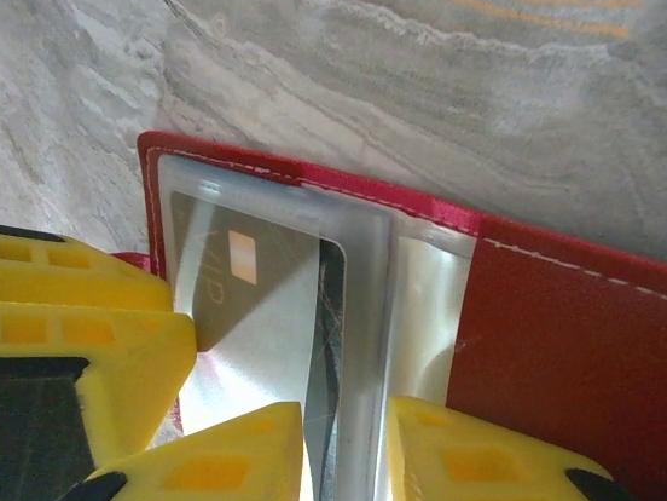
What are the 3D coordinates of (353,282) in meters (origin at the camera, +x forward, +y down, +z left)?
(0.091, 0.006, -0.004)

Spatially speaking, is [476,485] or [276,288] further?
[276,288]

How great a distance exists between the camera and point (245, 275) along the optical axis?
4.31 inches

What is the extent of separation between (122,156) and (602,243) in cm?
13.5

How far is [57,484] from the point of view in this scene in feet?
0.31

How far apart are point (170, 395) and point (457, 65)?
9.9 centimetres

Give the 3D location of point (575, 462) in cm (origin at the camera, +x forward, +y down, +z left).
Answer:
(6.5, 2.9, -3.4)

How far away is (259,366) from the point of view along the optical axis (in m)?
0.12

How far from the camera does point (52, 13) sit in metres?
0.15

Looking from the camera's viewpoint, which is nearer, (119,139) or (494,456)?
(494,456)

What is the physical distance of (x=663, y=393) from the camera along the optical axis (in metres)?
0.06

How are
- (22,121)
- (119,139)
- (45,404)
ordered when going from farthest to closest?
(22,121) > (119,139) > (45,404)

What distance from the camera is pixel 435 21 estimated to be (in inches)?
2.93

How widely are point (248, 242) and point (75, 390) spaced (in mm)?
44

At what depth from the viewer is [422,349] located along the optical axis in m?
0.09

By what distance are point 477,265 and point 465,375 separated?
0.02 metres

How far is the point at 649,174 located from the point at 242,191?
75 mm

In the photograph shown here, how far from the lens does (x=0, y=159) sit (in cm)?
21.4

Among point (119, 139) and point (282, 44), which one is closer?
point (282, 44)

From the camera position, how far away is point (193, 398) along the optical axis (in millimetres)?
142

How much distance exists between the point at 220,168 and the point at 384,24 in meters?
0.05

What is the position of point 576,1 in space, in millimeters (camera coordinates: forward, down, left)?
(62, -33, -33)

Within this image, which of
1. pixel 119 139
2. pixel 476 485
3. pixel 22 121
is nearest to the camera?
pixel 476 485
